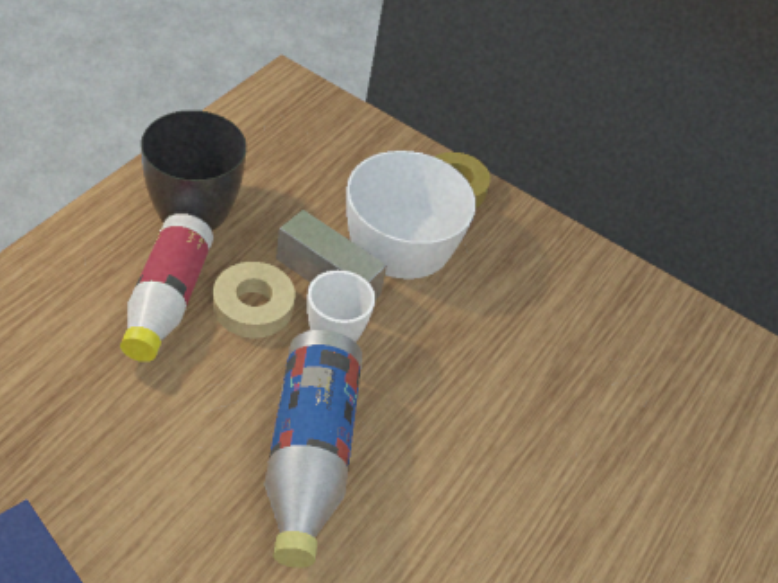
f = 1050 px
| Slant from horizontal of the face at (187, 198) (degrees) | 86° |
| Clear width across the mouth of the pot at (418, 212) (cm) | 11.5 centimeters |
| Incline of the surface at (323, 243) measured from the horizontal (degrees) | 1° |
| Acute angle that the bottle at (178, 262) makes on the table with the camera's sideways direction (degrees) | 80° |
